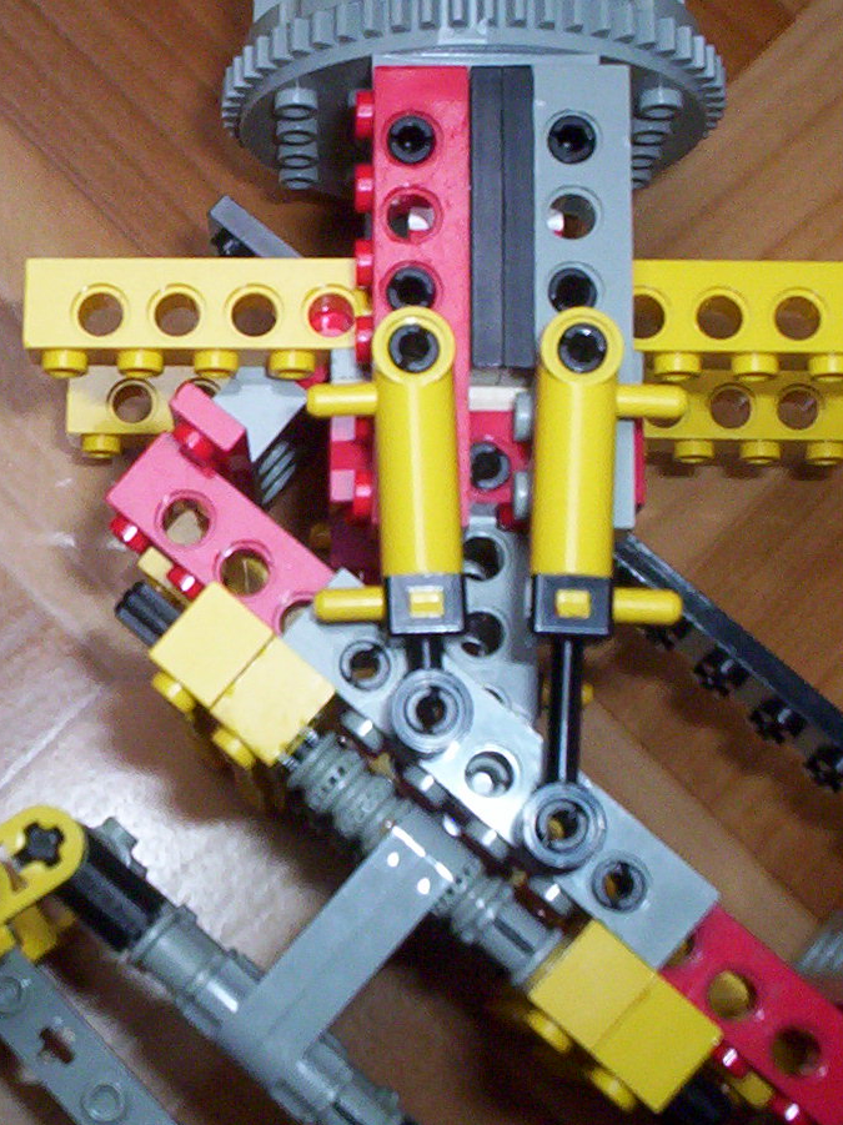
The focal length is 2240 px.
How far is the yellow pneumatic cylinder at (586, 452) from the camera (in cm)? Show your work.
Edges: (594, 308), (578, 636)
True span ≈ 3.2 cm
Span in the image = √((594 − 578)² + (636 − 308)²) = 328 px
Depth = focal length × true span ÷ span in the image = 2240 × 3.2 ÷ 328 = 21.9 cm
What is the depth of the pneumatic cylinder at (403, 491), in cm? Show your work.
Edges: (391, 311), (403, 634)
True span ≈ 3.1 cm
Span in the image = √((403 − 391)² + (634 − 311)²) = 323 px
Depth = focal length × true span ÷ span in the image = 2240 × 3.1 ÷ 323 = 21.5 cm
